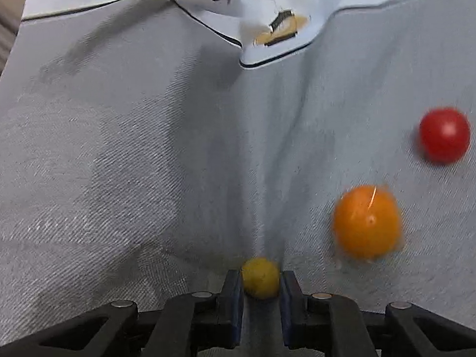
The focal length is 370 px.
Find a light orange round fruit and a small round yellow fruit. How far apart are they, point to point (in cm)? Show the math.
Light orange round fruit: pixel (366, 222), depth ≈ 17.8 cm
Small round yellow fruit: pixel (260, 277), depth ≈ 21.8 cm
Gap across the image ≈ 6.5 cm
Depth gap = 21.8 − 17.8 = 4.0 cm
Straight-line distance = √(gap across the image² + depth gap²) = √(6.5² + 4.0²) = 7.6 cm
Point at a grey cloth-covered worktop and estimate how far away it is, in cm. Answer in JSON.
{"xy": [101, 167], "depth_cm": 14.8}
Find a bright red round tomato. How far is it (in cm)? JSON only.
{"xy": [444, 135], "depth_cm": 18.6}
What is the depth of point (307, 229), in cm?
23.0
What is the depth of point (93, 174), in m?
0.144
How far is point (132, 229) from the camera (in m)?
0.144
